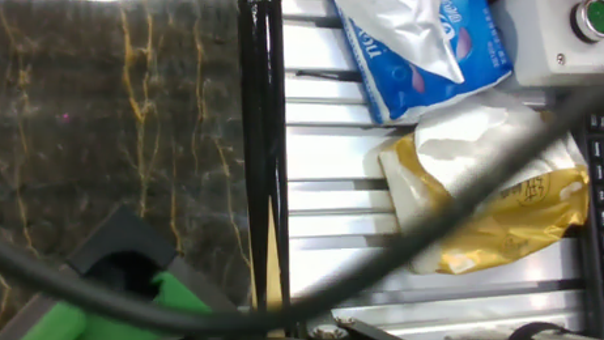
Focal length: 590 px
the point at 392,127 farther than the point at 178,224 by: 0.06 metres
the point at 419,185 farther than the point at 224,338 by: 0.25 metres
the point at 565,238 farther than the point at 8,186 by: 0.13 metres
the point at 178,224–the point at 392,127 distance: 0.17 metres
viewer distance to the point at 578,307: 0.47 metres
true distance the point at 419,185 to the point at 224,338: 0.27 metres
